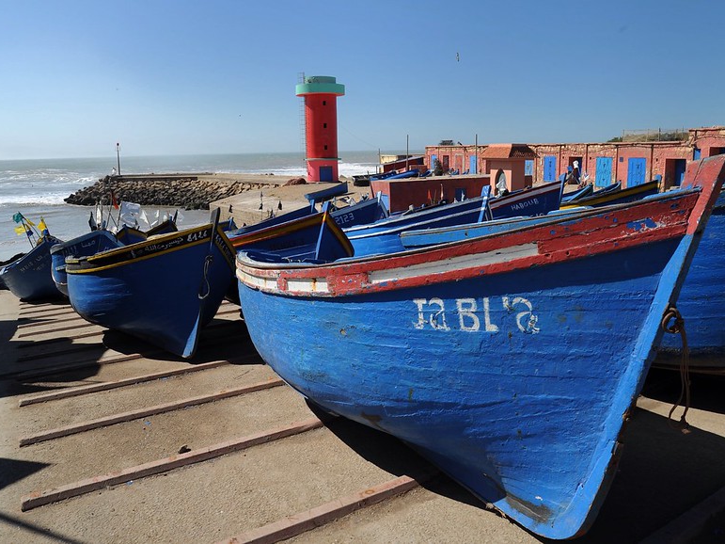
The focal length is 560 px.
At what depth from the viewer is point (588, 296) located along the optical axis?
3094 millimetres

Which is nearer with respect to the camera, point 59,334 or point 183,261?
point 183,261

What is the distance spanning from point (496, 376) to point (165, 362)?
5.74 meters

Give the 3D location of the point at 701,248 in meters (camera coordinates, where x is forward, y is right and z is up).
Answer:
(4.99, 3.04, 0.22)

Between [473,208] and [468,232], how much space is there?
11.0ft

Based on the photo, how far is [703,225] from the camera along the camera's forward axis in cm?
283

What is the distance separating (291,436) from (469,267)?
9.47ft

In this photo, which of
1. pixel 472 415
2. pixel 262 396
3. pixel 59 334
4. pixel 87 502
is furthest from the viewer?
pixel 59 334

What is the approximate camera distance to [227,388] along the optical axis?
22.0 ft

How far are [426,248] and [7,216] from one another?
48320 millimetres

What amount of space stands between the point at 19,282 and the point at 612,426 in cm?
1387

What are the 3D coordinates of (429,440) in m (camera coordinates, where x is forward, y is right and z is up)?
(4.06, 0.49, -1.23)

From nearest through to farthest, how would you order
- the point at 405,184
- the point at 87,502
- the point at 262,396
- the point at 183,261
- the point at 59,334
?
the point at 87,502 < the point at 262,396 < the point at 183,261 < the point at 59,334 < the point at 405,184

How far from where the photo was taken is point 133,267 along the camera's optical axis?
764 cm

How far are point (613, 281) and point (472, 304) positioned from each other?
79 cm

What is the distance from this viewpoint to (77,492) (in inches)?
176

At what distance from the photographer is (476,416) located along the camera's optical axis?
3628 millimetres

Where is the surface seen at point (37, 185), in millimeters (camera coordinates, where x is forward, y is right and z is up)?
(77566, -45128, 11939)

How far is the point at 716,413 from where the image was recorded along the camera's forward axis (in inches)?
215

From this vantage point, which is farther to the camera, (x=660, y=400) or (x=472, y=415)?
(x=660, y=400)

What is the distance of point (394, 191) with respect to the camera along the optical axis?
19464 mm

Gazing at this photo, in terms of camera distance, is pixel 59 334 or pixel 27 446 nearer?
pixel 27 446

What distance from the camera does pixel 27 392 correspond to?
6.89 metres
